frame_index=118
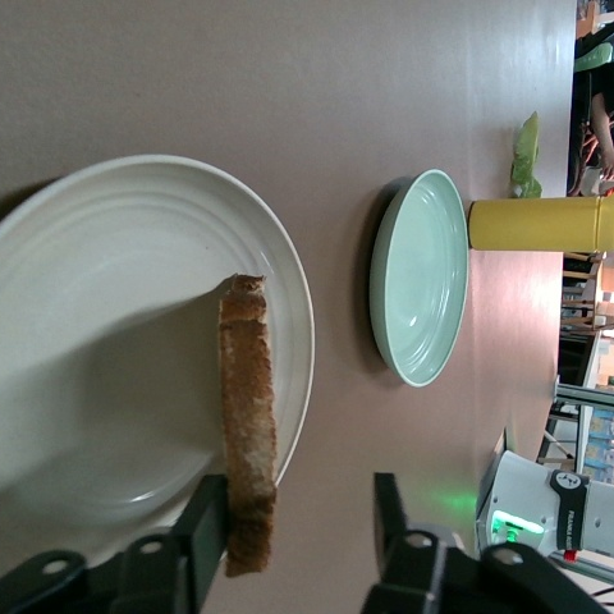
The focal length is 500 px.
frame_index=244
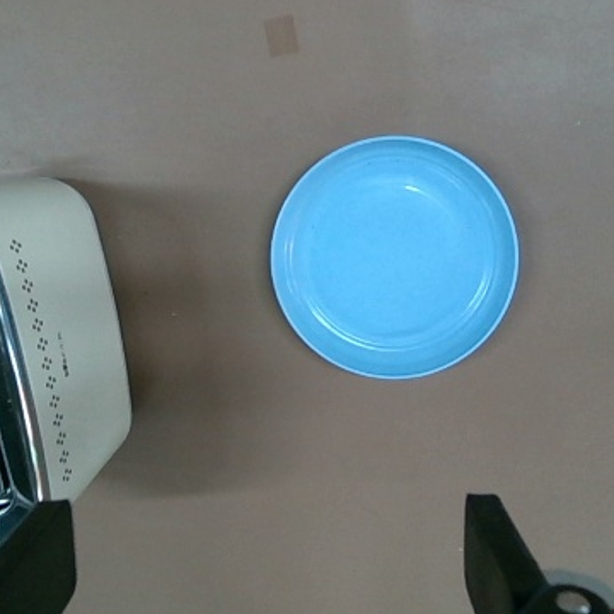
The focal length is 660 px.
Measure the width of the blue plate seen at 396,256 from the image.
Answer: 0.20 m
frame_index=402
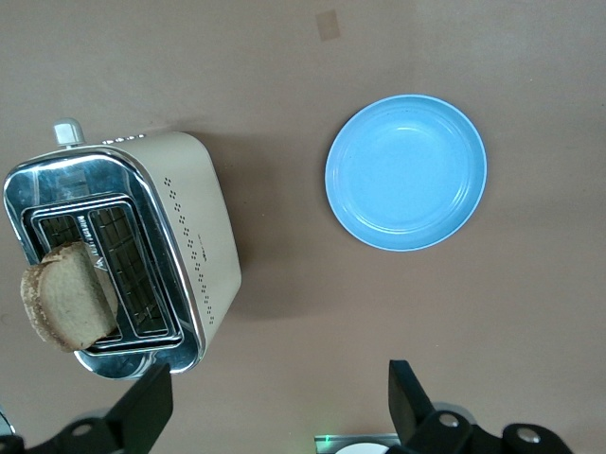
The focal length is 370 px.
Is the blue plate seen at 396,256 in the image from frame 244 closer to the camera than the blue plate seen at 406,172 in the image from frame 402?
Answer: no
